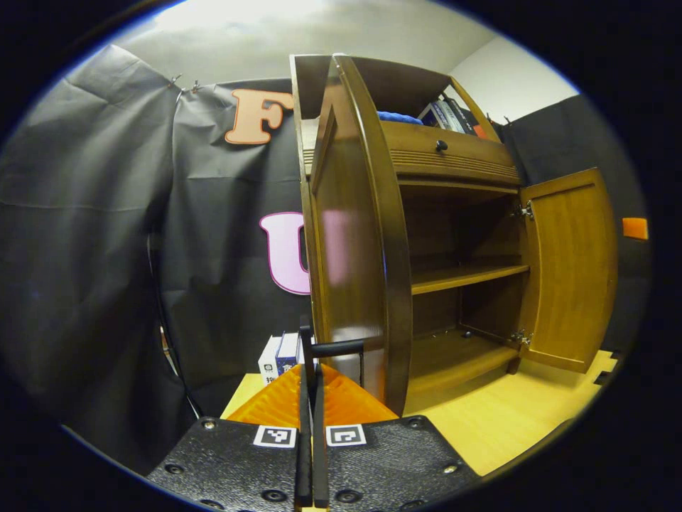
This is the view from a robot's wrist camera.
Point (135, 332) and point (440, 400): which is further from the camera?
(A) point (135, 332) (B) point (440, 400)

B

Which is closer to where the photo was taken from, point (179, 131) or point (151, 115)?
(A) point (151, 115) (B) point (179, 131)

A

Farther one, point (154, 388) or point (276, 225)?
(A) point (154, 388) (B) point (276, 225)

B

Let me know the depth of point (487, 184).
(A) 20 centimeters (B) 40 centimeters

B

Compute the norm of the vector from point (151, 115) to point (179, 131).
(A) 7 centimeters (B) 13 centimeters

B

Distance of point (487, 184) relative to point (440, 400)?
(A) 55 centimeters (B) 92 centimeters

A

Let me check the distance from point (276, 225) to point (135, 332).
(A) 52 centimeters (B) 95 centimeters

A

